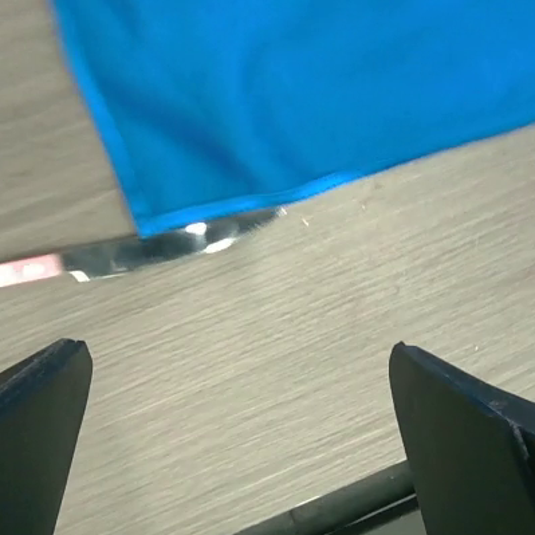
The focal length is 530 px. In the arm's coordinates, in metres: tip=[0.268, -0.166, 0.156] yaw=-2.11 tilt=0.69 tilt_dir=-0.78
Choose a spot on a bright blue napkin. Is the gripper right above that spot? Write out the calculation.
Bright blue napkin: pixel (244, 86)
Where the gripper would land: (190, 270)
Offset right in the picture ≈ 0.029 m
Offset up in the picture ≈ 0.094 m
Picture right, in the arm's axes = (cos(yaw), sin(yaw)) = (cos(-2.11), sin(-2.11)) = (-0.513, -0.858)
Picture up, in the arm's axes = (-sin(yaw), cos(yaw)) = (0.858, -0.513)
Move = offset right × picture right + offset up × picture up = 0.029 × (-0.513, -0.858) + 0.094 × (0.858, -0.513) = (0.066, -0.073) m
Target = tip + move = (0.268, -0.166) + (0.066, -0.073) = (0.334, -0.239) m
Length of the move = √(0.066² + (-0.073)²) = 0.098 m
Lined up (within 0.02 m)? 0.098 ≥ 0.02, so no
